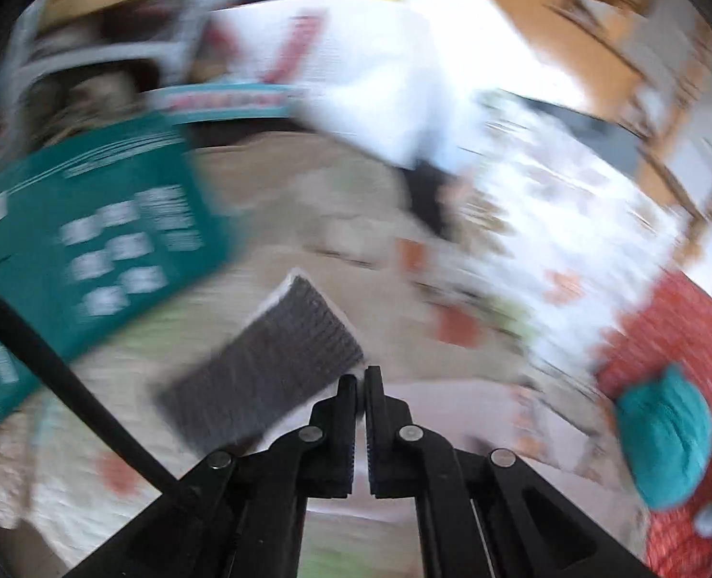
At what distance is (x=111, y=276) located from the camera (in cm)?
18.4

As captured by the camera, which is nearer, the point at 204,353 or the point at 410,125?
the point at 204,353

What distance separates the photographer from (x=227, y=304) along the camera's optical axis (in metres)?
0.27

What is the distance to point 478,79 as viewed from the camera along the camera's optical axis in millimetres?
498

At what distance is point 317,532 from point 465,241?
42.6cm

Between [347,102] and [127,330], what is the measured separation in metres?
0.47

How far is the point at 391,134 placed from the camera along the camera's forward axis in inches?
19.20

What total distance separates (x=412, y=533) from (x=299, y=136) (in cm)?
56.6

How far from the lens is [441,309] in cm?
41.6

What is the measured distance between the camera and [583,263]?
1.232 ft

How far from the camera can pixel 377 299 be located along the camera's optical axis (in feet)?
1.23

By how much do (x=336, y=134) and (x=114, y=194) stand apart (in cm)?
39.4

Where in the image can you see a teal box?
(90, 245)

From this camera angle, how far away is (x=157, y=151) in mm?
235

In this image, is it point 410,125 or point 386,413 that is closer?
point 386,413

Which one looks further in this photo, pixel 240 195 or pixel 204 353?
pixel 240 195

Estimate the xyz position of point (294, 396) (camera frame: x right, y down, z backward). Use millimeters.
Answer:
(-29, 51, -132)

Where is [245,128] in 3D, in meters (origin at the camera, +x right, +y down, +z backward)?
(-0.170, -0.247, -0.384)
